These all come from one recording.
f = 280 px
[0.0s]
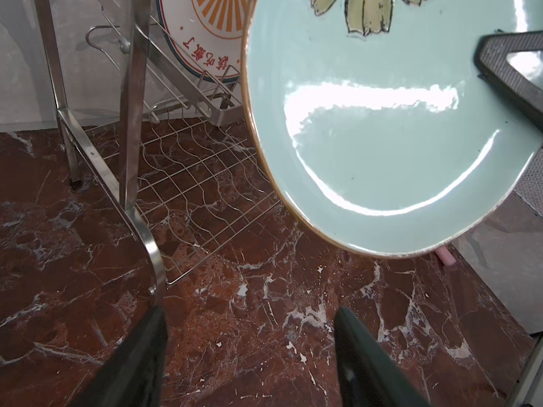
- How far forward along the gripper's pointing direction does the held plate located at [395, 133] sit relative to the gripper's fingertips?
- Roughly 9.0 cm.
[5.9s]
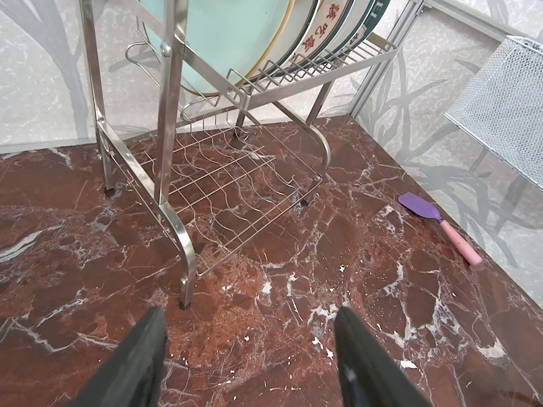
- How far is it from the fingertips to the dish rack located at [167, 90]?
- approx 18.4 cm
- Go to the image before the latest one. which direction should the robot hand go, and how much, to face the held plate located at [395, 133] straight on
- 8.4 cm to the right and 3.0 cm up, then it's aligned.
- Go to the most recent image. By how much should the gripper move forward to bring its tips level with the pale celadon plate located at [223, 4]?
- 22.8 cm.
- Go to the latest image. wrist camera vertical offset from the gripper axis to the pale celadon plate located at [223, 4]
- That's 9.7 cm up, gripper frame.
